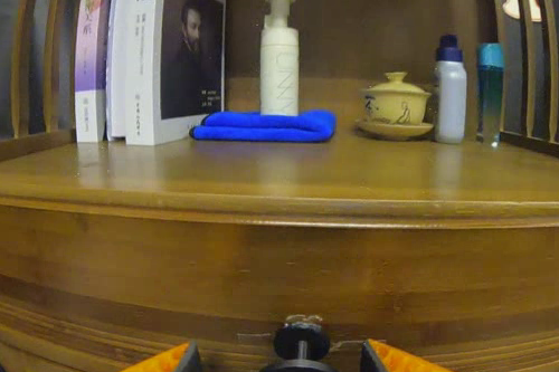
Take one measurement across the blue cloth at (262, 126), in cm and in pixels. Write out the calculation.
Actual span ~ 13.6 cm
Edges: (199, 126), (334, 126)
Apparent span = 334 - 199 = 135 px
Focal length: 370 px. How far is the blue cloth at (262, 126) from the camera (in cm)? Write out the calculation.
Distance from the camera = focal length * actual span / apparent span = 370 * 13.6 / 135 = 37.3 cm
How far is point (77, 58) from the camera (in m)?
0.333
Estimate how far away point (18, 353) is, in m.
0.199
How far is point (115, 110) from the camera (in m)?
0.348
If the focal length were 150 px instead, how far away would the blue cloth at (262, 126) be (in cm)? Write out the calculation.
Distance from the camera = focal length * actual span / apparent span = 150 * 13.6 / 135 = 15.1 cm
